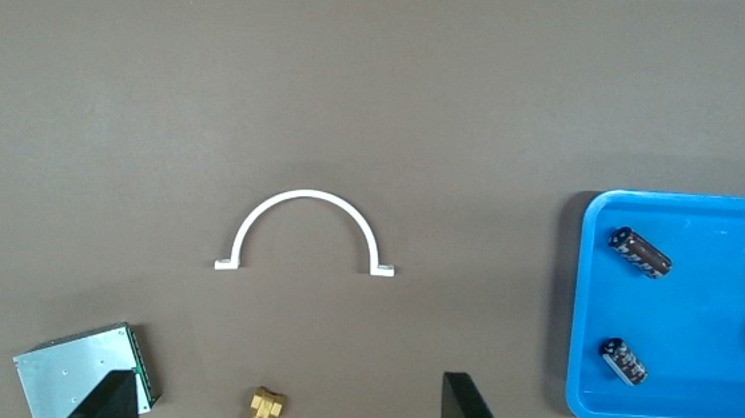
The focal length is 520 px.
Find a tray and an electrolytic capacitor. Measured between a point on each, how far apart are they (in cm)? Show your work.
Tray: pixel (681, 319), depth ~ 59.6 cm
Electrolytic capacitor: pixel (625, 239), depth ~ 56.4 cm
Gap in the image plane ~ 12.8 cm
Depth gap = 59.6 - 56.4 = 3.2 cm
Total distance = sqrt(gap in the image plane**2 + depth gap**2) = sqrt(12.8**2 + 3.2**2) = 13.2 cm
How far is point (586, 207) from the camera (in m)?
0.56
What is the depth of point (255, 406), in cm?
58.1
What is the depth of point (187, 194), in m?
0.59
